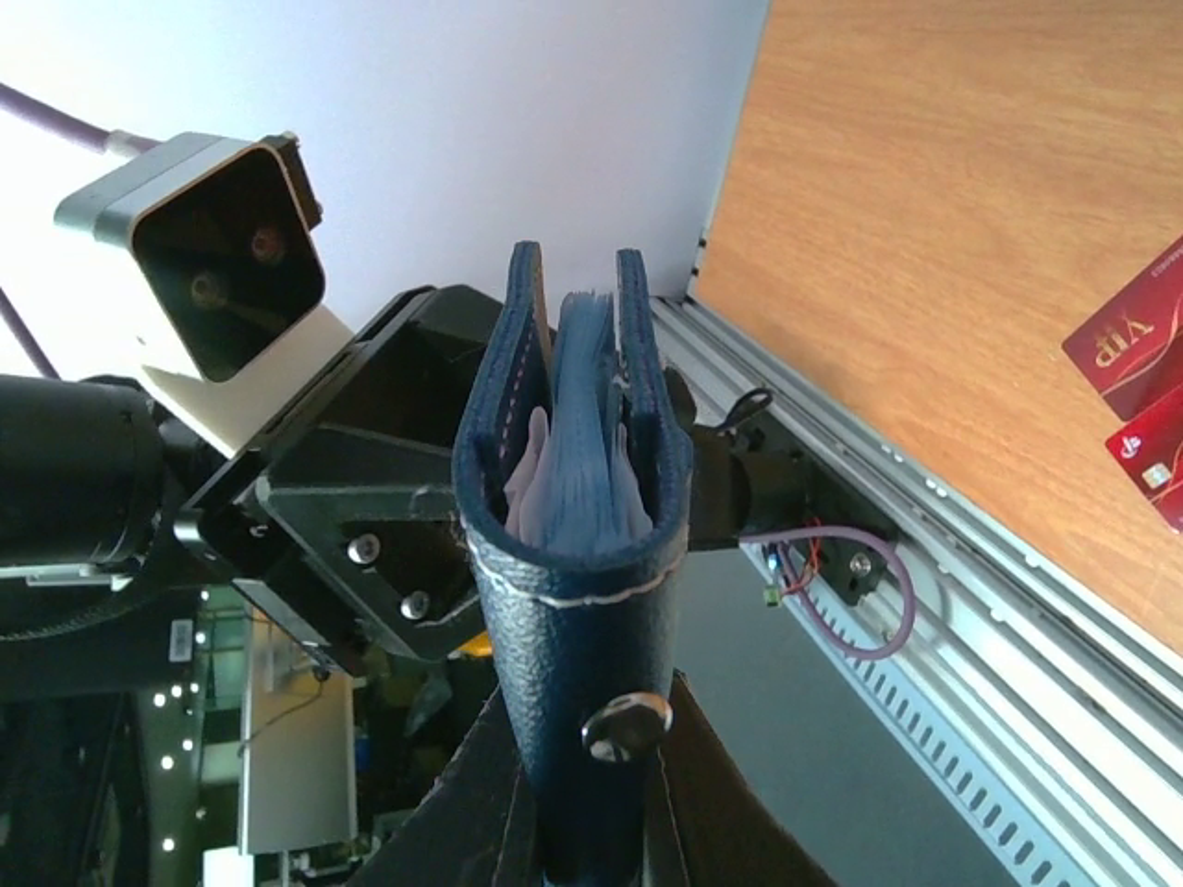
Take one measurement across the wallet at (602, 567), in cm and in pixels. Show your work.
Actual size ≈ 1.4 cm
Endpoints: (471, 558), (674, 572)
Apparent size = sqrt((674 - 471)^2 + (572 - 558)^2) = 203 px
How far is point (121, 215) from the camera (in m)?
0.144
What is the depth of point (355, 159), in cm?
62.1
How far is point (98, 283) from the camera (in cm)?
16.0
